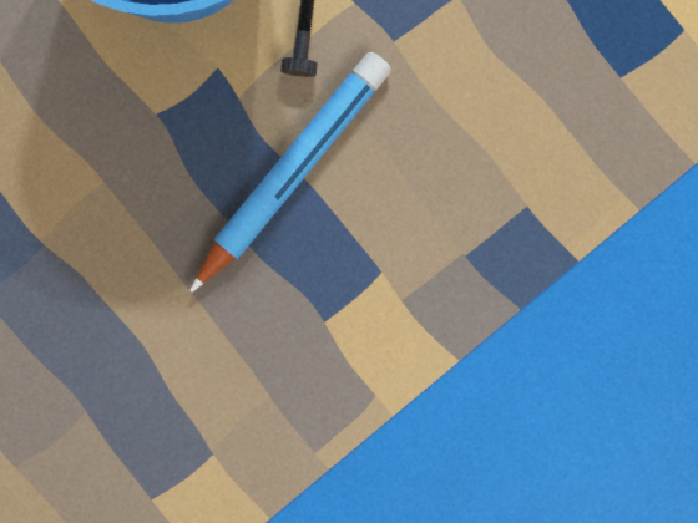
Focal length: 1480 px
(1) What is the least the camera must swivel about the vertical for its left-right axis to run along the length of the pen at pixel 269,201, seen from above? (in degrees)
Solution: 51 deg
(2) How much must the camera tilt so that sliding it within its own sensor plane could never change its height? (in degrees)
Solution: 4 deg
